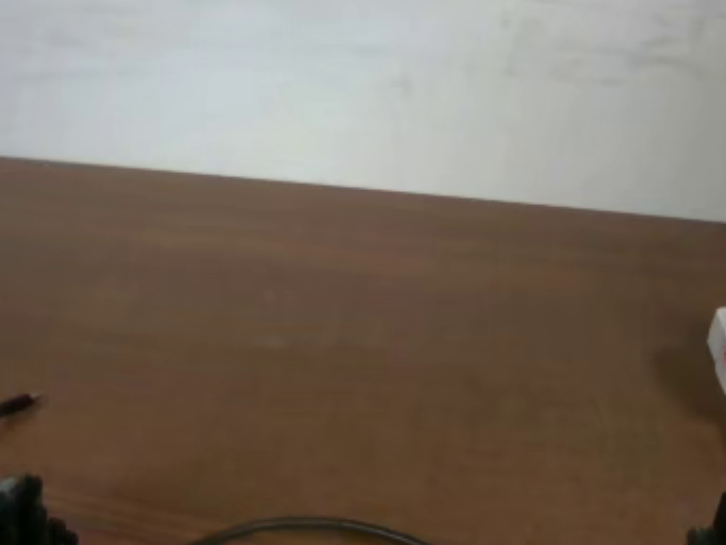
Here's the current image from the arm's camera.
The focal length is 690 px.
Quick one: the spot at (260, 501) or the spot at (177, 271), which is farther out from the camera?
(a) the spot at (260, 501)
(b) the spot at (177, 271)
b
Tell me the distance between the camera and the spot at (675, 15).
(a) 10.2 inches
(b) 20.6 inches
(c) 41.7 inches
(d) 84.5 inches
b
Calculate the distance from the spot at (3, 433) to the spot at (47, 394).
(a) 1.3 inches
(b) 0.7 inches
a
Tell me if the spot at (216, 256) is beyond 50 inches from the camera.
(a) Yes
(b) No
b
